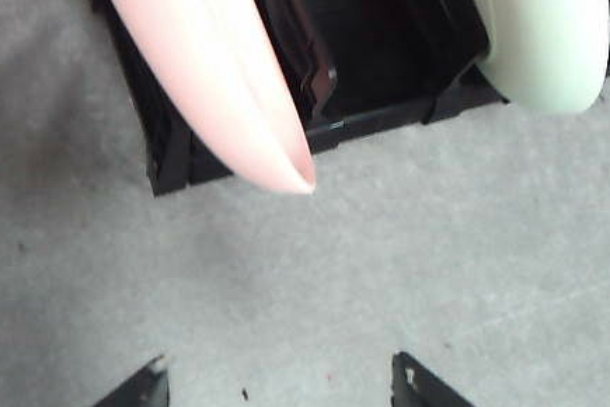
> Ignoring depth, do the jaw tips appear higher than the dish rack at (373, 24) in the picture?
No.
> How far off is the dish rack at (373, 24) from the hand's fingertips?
About 29.6 cm from the dish rack at (373, 24).
